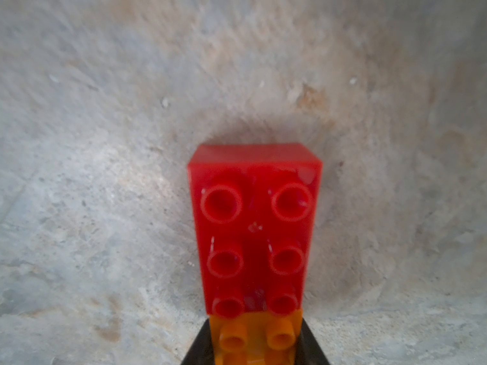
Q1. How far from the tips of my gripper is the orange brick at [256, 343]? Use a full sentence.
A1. The straight-line distance between the gripper tips and the orange brick at [256, 343] is 0.8 inches.

